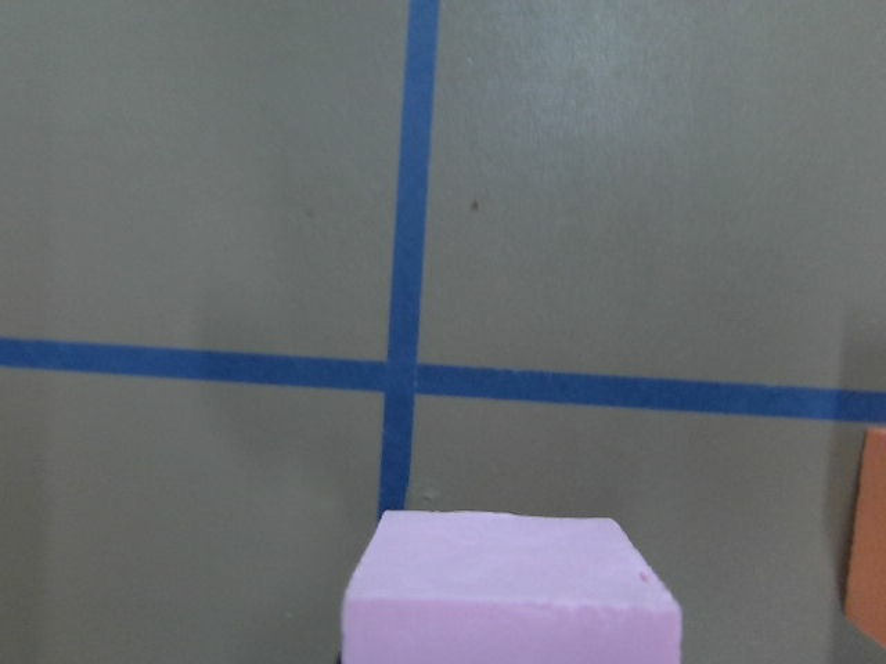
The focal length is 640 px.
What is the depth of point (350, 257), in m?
0.212
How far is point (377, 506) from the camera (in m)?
0.211
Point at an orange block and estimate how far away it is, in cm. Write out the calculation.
Position in the image: (865, 587)
Endpoints: (865, 439), (865, 632)
Span in pixels = 632 - 439 = 193 px
Real span: about 5.8 cm
Depth = focal length * real span / span in pixels = 640 * 5.8 / 193 = 19.2 cm
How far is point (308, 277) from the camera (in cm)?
21.2
